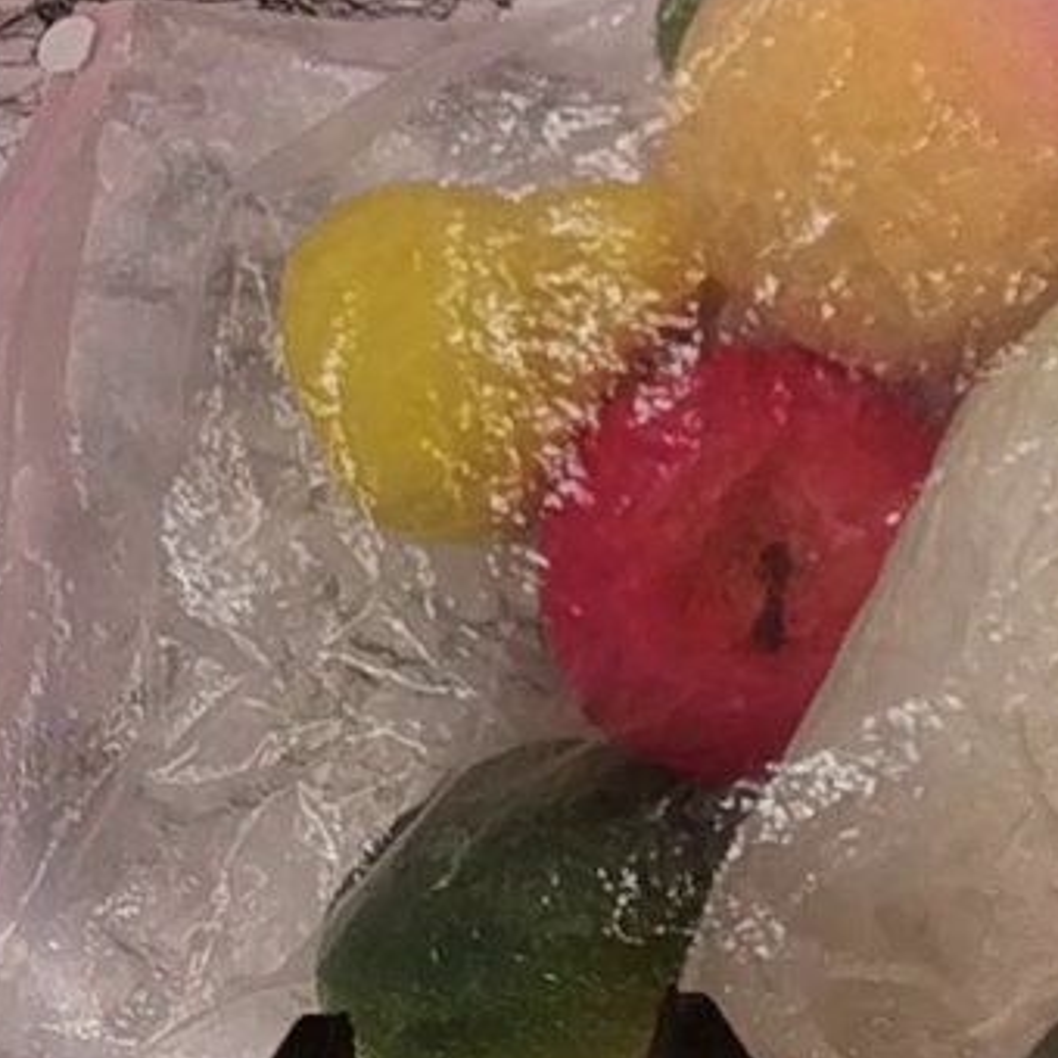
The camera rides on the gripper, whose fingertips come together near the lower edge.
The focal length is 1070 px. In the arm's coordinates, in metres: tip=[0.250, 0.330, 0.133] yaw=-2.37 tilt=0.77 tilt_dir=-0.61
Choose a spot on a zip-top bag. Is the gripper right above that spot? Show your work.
Zip-top bag: pixel (98, 645)
Spot straight below the gripper: (556, 975)
Error right in the image ~ -0.115 m
Error up in the image ~ 0.061 m
Image right, in the arm's axes = (cos(yaw), sin(yaw)) = (cos(-2.37), sin(-2.37)) = (-0.717, -0.697)
Image up, in the arm's axes = (-sin(yaw), cos(yaw)) = (0.697, -0.717)
Move = error right * image right + error up * image up = -0.115 * (-0.717, -0.697) + 0.061 * (0.697, -0.717) = (0.125, 0.036) m
New position = tip + move = (0.250, 0.330) + (0.125, 0.036) = (0.375, 0.366) m
Length of the move = sqrt(0.125**2 + 0.036**2) = 0.130 m
Lined up (within 0.02 m)? 0.130 >= 0.02, so no
